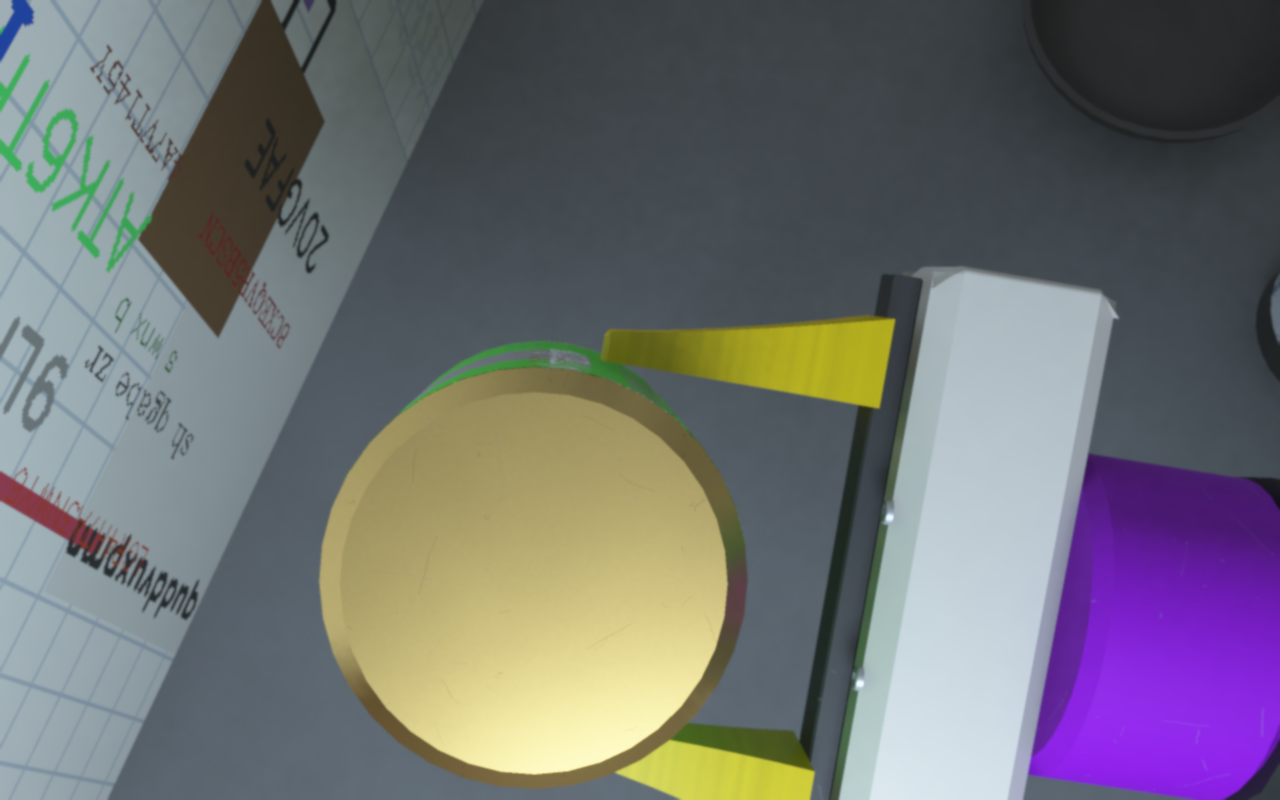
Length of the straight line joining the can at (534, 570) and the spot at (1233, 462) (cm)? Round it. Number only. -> 35
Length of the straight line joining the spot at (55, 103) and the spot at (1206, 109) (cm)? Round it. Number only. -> 41
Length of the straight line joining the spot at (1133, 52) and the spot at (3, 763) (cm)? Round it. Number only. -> 45
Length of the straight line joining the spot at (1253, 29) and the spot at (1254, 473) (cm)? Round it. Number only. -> 17
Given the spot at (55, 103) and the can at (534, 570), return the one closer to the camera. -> can at (534, 570)
